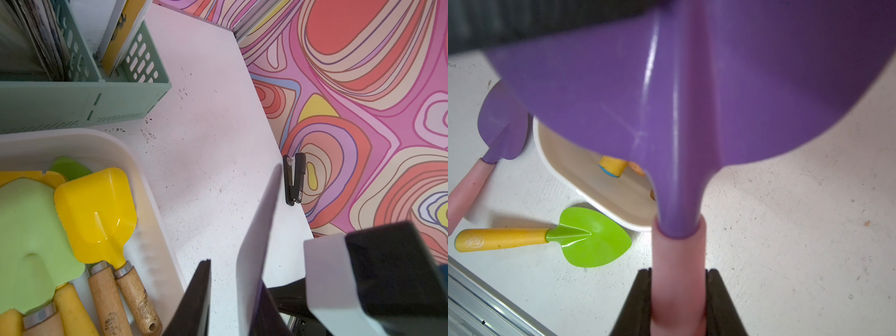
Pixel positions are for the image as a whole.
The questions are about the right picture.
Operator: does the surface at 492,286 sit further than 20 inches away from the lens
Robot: No.
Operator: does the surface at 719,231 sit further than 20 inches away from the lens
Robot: No.
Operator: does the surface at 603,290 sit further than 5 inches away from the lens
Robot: Yes.
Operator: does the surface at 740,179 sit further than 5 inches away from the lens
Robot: Yes.
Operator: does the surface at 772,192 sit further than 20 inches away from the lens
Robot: No.
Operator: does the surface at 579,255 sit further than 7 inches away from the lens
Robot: Yes.
